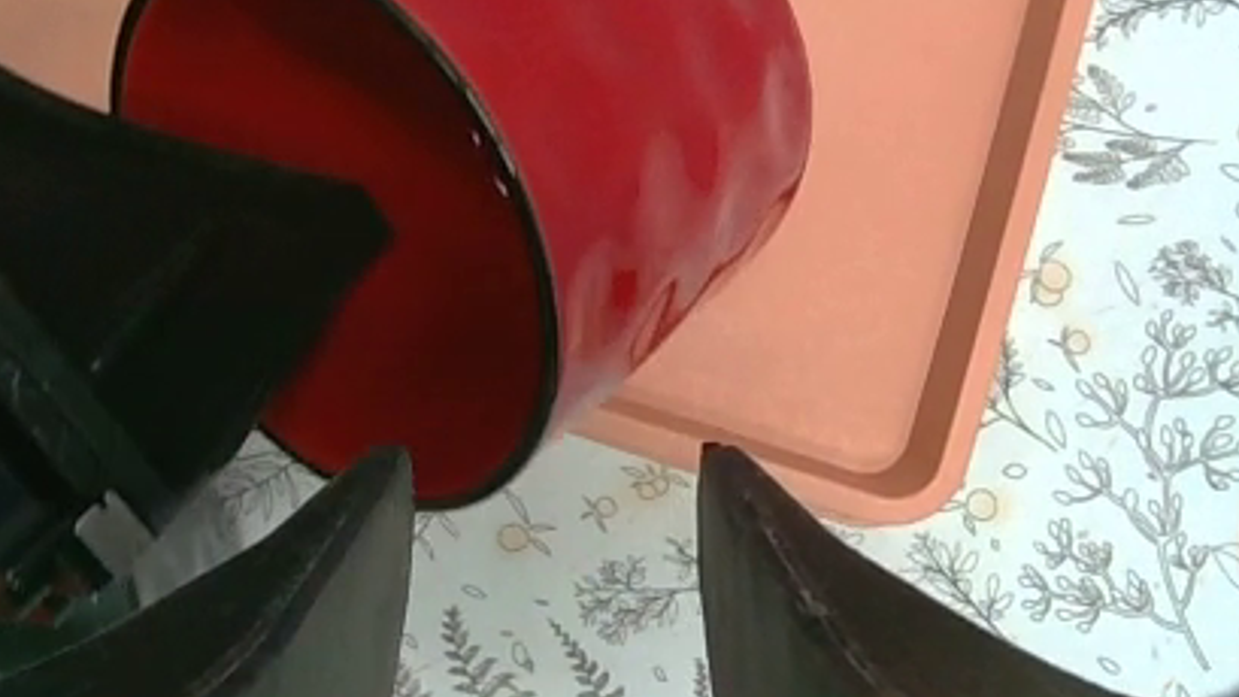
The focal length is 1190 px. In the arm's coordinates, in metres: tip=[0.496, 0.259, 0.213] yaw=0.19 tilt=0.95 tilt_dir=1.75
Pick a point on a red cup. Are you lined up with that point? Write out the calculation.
Red cup: at (546, 56)
Going straight down, the gripper lands at: (558, 438)
Offset right in the picture ≈ -0.001 m
Offset up in the picture ≈ 0.053 m
Picture right, in the arm's axes = (cos(yaw), sin(yaw)) = (cos(0.19), sin(0.19)) = (0.982, 0.189)
Picture up, in the arm's axes = (-sin(yaw), cos(yaw)) = (-0.189, 0.982)
Move = offset right · picture right + offset up · picture up = -0.001 · (0.982, 0.189) + 0.053 · (-0.189, 0.982) = (-0.011, 0.052) m
Target = tip + move = (0.496, 0.259) + (-0.011, 0.052) = (0.485, 0.311) m
Distance to move = √((-0.011)² + 0.052²) = 0.053 m
Lined up (within 0.02 m)? 0.053 ≥ 0.02, so no
